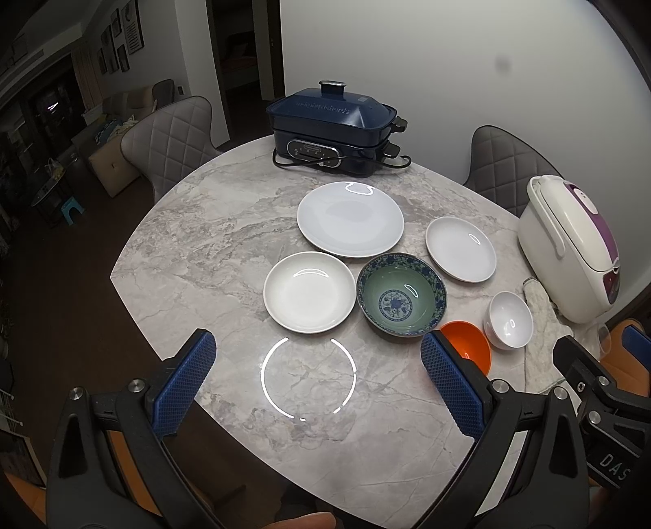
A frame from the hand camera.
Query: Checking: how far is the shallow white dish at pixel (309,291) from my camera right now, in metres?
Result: Around 0.434 m.
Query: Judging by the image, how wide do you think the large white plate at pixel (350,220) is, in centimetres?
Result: Maybe 23.2 cm.
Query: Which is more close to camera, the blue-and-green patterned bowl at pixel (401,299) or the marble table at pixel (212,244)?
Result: The blue-and-green patterned bowl sits closer.
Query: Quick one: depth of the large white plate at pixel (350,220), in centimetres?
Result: 52.1 cm from the camera.
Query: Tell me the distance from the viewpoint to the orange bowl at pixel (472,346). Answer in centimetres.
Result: 33.7 cm or so.
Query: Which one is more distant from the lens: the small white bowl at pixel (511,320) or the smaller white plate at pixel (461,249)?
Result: The smaller white plate is further.
